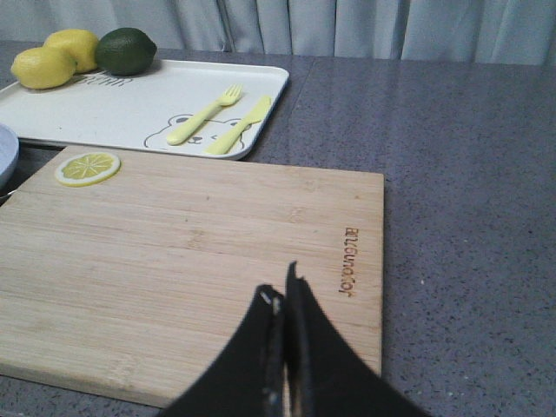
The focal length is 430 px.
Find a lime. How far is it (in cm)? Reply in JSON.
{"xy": [126, 51], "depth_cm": 61.8}
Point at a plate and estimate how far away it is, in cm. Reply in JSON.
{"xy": [101, 109], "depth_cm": 56.1}
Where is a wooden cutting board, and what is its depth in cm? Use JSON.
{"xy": [132, 273], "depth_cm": 30.8}
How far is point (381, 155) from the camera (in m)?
0.461
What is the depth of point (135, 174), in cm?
41.0
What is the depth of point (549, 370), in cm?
25.6
